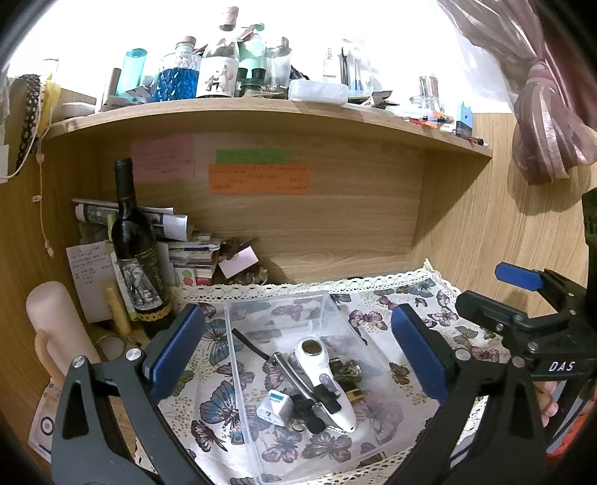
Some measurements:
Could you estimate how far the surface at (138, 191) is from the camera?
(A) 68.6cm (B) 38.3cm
B
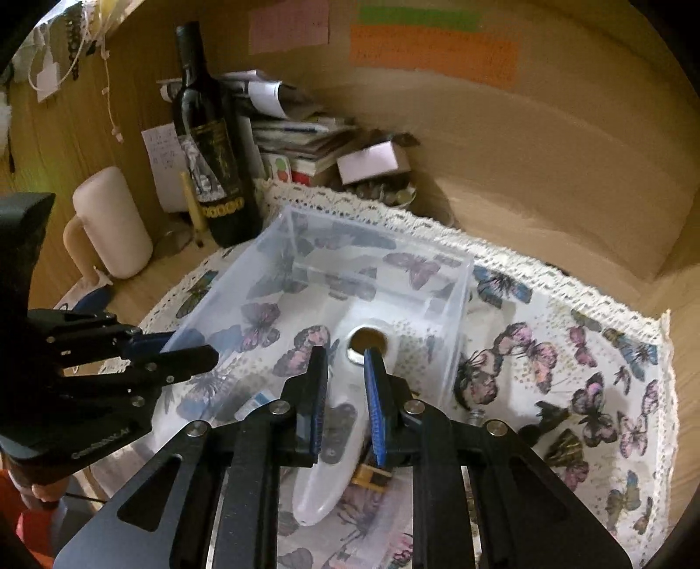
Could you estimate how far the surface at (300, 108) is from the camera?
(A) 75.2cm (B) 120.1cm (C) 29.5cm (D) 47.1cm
C
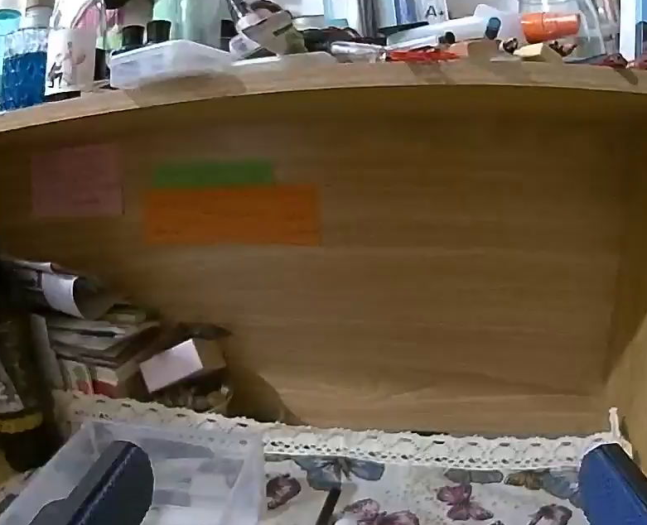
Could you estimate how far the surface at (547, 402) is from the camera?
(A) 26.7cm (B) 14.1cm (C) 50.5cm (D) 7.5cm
C
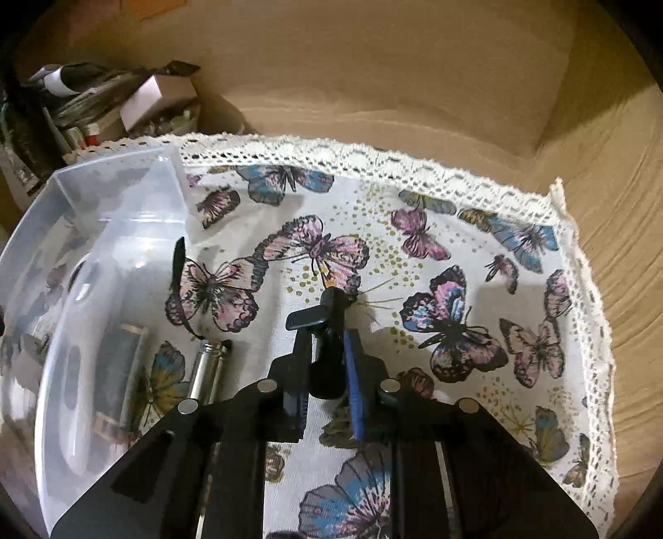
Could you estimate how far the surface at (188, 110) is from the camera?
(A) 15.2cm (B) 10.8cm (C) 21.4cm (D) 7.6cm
C
